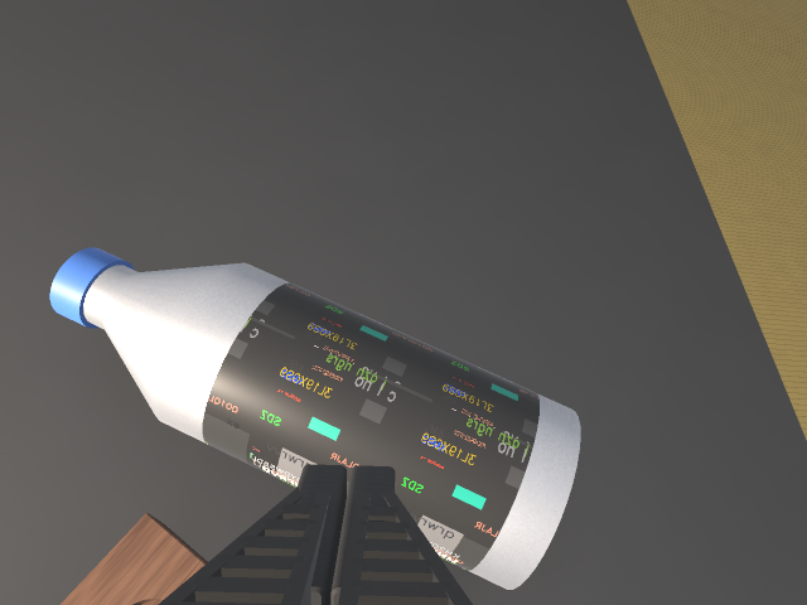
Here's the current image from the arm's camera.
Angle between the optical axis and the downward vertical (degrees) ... 33 deg
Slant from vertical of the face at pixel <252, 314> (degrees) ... 84 deg
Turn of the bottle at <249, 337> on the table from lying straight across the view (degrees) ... 23 deg
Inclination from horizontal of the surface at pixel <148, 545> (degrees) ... 0 deg
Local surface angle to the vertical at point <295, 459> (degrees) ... 28 deg
